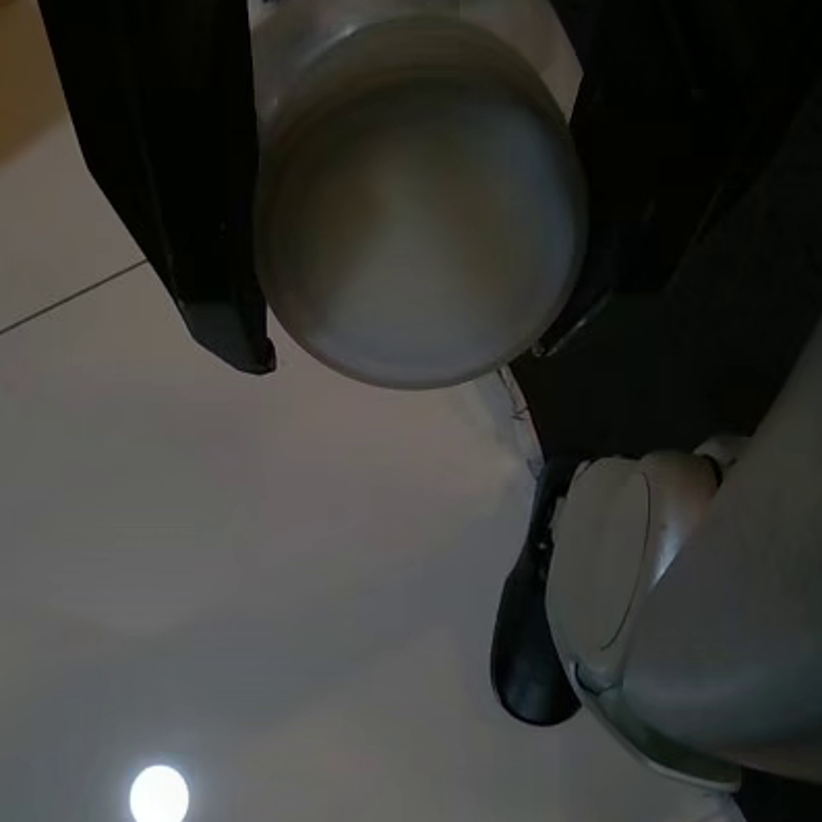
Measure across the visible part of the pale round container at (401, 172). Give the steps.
Real size ≈ 3.3 cm
Edges: (260, 175), (581, 169)
Size in pixels = √((581 − 260)² + (175 − 169)²) = 321 px
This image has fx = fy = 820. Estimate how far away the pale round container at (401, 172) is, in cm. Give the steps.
Distance = focal length × real size / size in pixels = 820 × 3.3 / 321 = 8.4 cm
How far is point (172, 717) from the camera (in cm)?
59.2
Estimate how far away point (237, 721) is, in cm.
58.5
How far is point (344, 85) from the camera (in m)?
0.080
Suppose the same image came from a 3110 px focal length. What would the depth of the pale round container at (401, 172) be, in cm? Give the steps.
Distance = focal length × real size / size in pixels = 3110 × 3.3 / 321 = 32.0 cm
